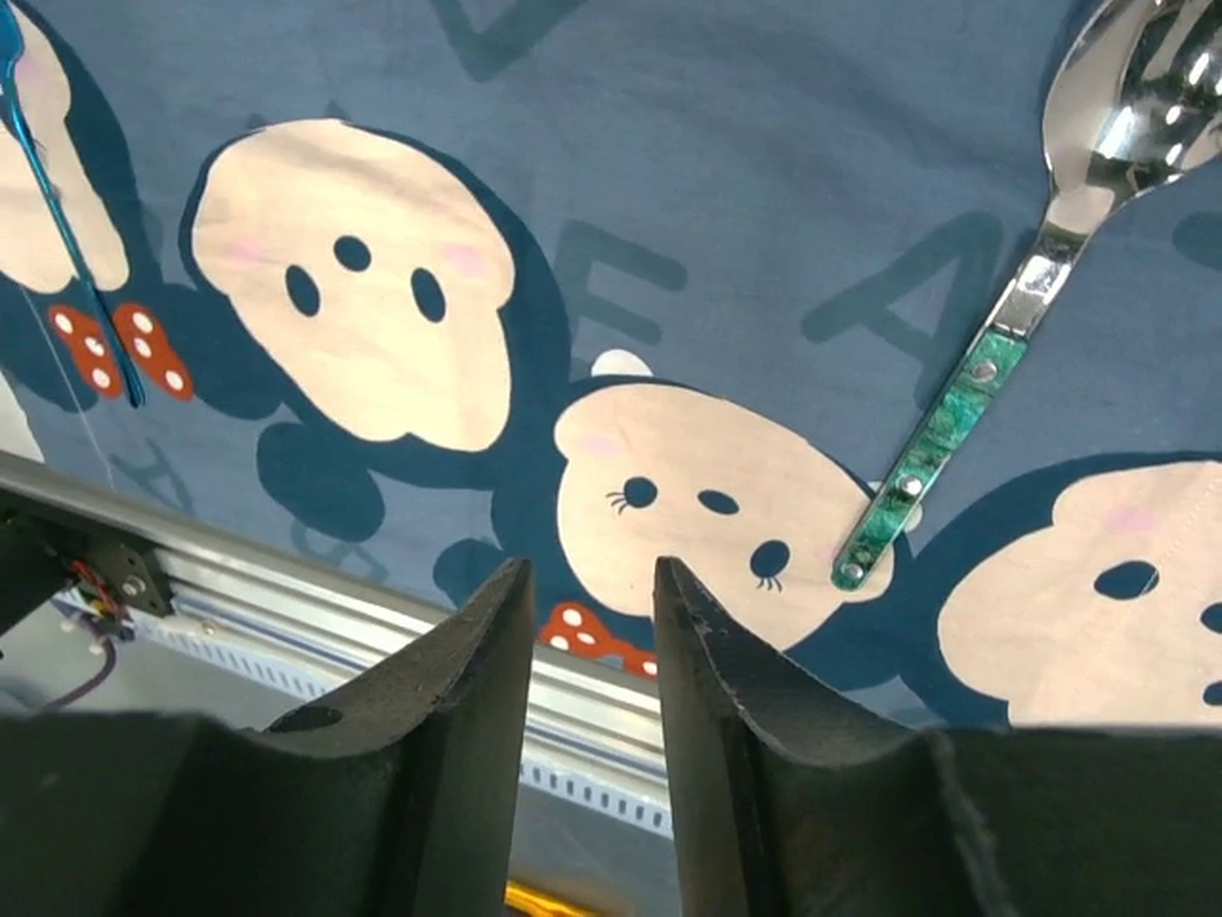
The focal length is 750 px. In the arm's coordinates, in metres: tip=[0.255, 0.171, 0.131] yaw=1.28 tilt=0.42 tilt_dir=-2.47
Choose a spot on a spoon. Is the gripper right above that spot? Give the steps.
Spoon: pixel (1135, 100)
Where the gripper would land: (721, 326)
Error right in the picture: about 0.087 m
Error up in the picture: about 0.074 m
Picture right, in the arm's axes = (cos(yaw), sin(yaw)) = (cos(1.28), sin(1.28)) = (0.287, 0.958)
Picture up, in the arm's axes = (-sin(yaw), cos(yaw)) = (-0.958, 0.287)
Move = error right * picture right + error up * picture up = 0.087 * (0.287, 0.958) + 0.074 * (-0.958, 0.287) = (-0.046, 0.105) m
Target = tip + move = (0.255, 0.171) + (-0.046, 0.105) = (0.209, 0.276) m
Length of the move = sqrt((-0.046)^2 + 0.105^2) = 0.115 m
Lined up (within 0.02 m)? 0.115 >= 0.02, so no
